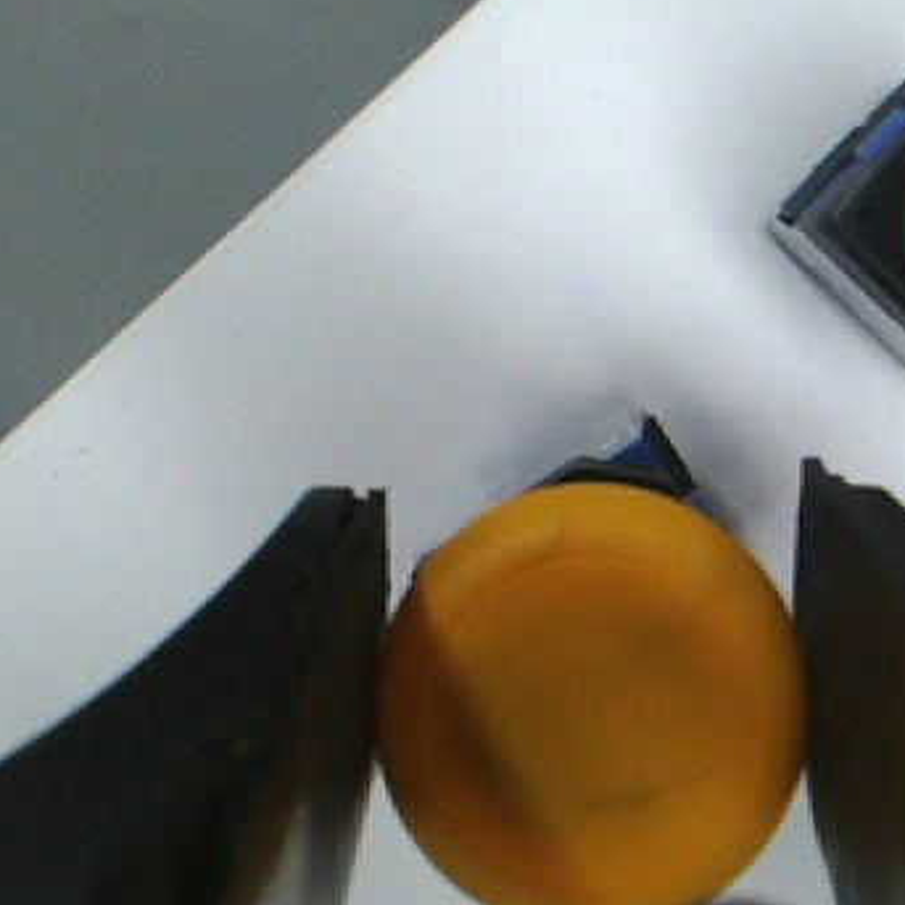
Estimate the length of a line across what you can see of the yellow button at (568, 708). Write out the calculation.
Real span ≈ 3.8 cm
Opposite edges: (381, 708), (803, 708)
Apparent span = 803 − 381 = 422 px
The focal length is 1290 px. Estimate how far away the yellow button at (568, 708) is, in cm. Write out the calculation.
Depth = focal length × real span ÷ apparent span = 1290 × 3.8 ÷ 422 = 11.6 cm
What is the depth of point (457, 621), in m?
0.114
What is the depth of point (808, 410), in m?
0.196
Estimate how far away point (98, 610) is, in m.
0.193
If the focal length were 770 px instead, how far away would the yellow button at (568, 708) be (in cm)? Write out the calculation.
Depth = focal length × real span ÷ apparent span = 770 × 3.8 ÷ 422 = 6.9 cm
